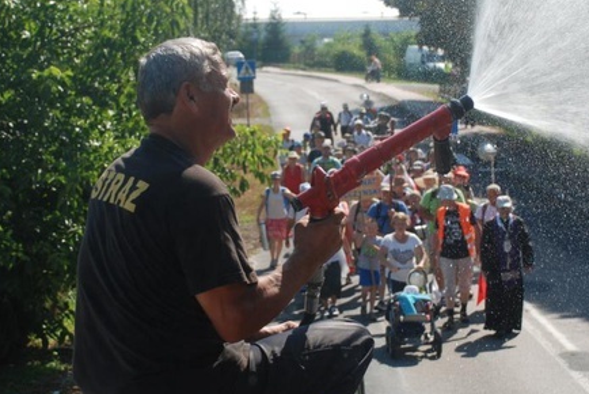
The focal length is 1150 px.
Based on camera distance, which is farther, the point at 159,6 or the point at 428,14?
the point at 428,14

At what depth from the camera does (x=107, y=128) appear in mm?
11706

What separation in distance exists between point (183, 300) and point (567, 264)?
1807 centimetres

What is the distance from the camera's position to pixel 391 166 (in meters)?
19.4

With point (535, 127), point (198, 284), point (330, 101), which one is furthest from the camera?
point (330, 101)

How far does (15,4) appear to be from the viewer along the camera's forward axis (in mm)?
11419

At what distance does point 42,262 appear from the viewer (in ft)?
38.0

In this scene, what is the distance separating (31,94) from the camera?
37.7ft

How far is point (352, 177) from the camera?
3.45 metres

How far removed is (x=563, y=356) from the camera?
1339 cm

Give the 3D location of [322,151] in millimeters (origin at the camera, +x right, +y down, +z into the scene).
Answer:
(481, -785, 19795)

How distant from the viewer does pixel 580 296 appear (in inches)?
679

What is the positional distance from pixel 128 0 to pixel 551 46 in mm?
4860

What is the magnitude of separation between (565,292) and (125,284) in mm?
15344

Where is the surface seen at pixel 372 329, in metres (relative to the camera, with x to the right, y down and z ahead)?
(1.02, 1.74, 15.02)

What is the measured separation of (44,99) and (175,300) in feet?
28.7

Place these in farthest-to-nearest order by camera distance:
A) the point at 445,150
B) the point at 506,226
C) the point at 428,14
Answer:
the point at 428,14 > the point at 506,226 > the point at 445,150

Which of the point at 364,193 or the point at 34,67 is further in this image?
the point at 364,193

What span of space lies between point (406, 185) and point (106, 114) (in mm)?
7313

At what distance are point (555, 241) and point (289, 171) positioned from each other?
6186mm

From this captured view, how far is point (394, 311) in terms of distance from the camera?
13.3m

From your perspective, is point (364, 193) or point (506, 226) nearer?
point (506, 226)

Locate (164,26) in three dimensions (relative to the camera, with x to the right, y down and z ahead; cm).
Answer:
(-136, -179, 1205)
